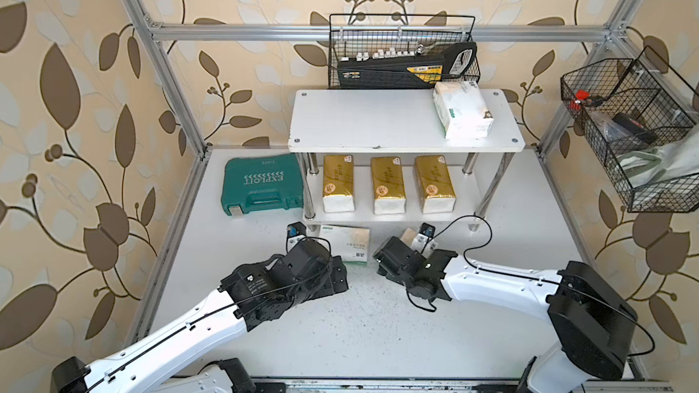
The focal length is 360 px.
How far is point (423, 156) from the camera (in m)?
1.02
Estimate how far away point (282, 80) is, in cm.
106.4
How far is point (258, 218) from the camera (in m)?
1.06
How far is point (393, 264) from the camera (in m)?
0.69
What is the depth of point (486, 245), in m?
0.68
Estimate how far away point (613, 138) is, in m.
0.75
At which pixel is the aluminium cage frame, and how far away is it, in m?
(165, 39), 0.966 m
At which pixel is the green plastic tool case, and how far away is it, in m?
(264, 182), 1.070 m
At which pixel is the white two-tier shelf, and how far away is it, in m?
(366, 125), 0.796 m
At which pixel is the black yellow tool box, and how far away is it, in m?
(417, 66), 0.826 m
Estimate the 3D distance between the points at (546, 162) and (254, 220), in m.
1.01
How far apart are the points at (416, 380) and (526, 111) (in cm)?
86.1
